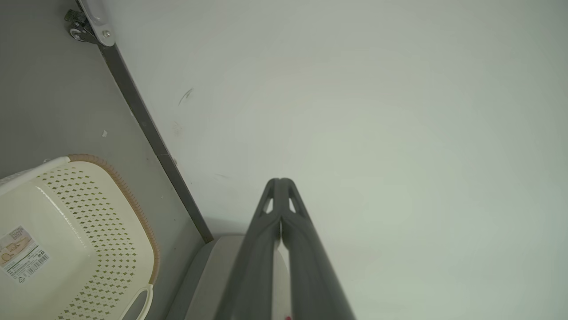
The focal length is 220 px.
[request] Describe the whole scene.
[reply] A grey gripper reaches in from the bottom of the view towards a large, mostly bare pale surface with a few faint marks. On the left, a cream perforated basket with a label inside sits on a grey area. A dark strip runs diagonally between the two areas, with a small wheel near its top end.
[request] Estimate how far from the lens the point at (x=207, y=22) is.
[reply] 424 mm.
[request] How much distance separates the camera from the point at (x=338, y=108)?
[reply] 469 mm.
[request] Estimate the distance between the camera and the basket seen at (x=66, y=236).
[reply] 387 mm.
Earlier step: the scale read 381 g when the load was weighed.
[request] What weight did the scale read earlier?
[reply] The scale read 381 g.
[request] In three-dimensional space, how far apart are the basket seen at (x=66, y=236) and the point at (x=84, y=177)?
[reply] 147 mm.
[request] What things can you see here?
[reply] Cream basket, grey gripper, pale surface, caster wheel, rounded grey object
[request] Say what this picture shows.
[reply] A grey gripper points over a plain pale surface, with a cream plastic basket off to the left.
